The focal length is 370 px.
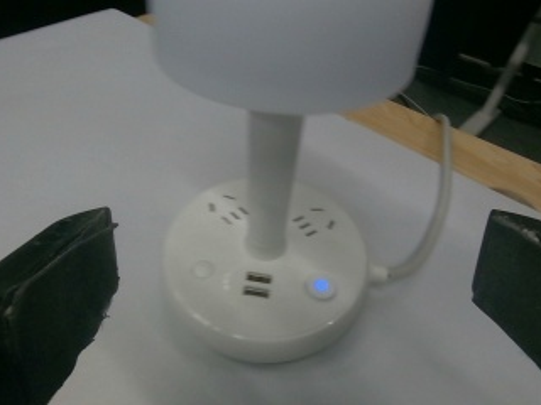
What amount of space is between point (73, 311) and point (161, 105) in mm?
315

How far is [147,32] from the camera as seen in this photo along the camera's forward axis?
1.526 ft

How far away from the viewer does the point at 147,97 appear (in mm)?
363

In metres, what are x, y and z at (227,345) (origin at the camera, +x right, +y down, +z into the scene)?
(-0.021, 0.069, 0.177)

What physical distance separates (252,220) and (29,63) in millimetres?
370

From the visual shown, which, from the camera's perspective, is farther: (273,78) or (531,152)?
(531,152)

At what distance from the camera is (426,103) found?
1.735 meters

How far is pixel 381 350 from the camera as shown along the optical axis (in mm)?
202

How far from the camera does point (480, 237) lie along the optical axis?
10.40 inches

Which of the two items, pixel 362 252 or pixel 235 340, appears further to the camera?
pixel 362 252

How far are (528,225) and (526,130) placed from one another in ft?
6.321

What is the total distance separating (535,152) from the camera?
1538 mm

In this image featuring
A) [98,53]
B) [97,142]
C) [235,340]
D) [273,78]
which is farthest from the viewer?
[98,53]

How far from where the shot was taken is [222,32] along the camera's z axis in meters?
0.092

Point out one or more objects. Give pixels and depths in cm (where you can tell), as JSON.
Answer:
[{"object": "white cord", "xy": [437, 220]}, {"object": "plain round button", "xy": [202, 270], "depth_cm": 19.5}, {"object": "lit blue button", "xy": [322, 286], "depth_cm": 19.1}]

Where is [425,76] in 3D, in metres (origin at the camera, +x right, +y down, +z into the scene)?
(0.787, -0.643, 1.896)

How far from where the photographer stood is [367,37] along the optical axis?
0.308 ft

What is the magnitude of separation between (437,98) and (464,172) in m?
1.618
